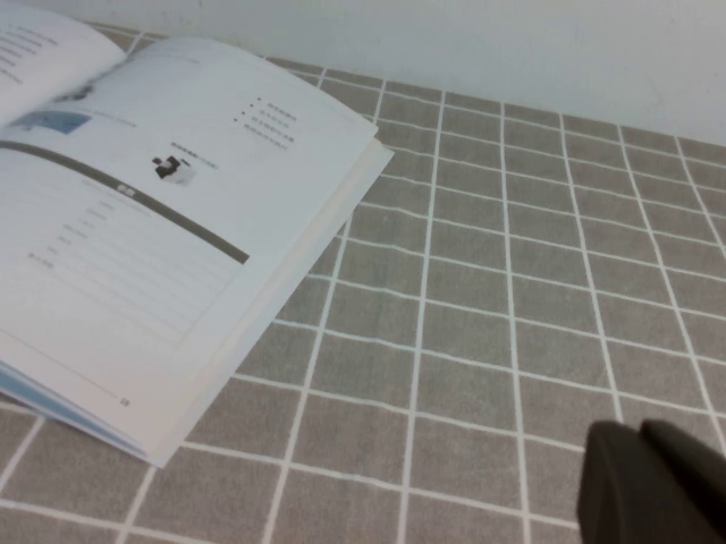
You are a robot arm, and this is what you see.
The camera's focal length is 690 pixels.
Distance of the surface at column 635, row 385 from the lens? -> I'd say 0.350m.
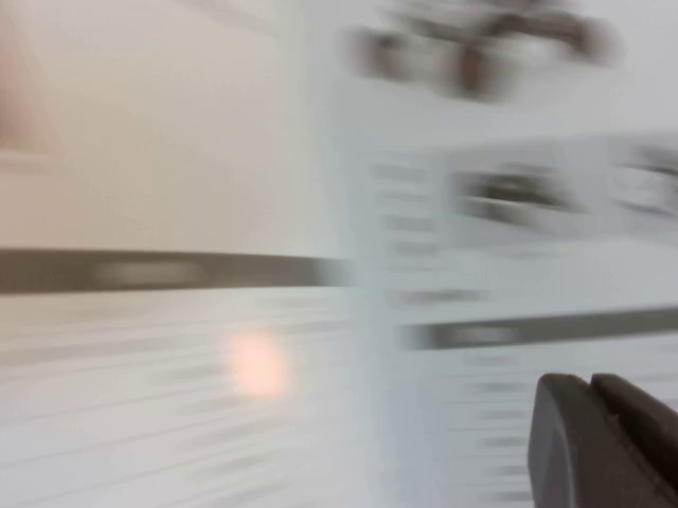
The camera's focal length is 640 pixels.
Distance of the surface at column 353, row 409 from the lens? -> I'd say 0.234m.
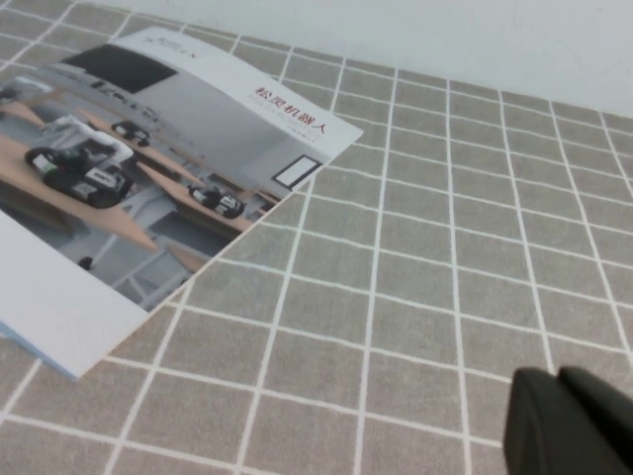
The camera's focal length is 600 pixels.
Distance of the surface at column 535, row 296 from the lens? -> I'd say 0.366m.
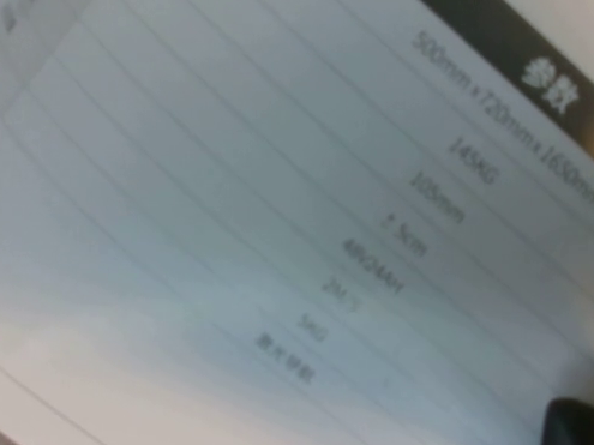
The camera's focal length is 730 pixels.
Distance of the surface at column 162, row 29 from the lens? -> I'd say 0.127m.
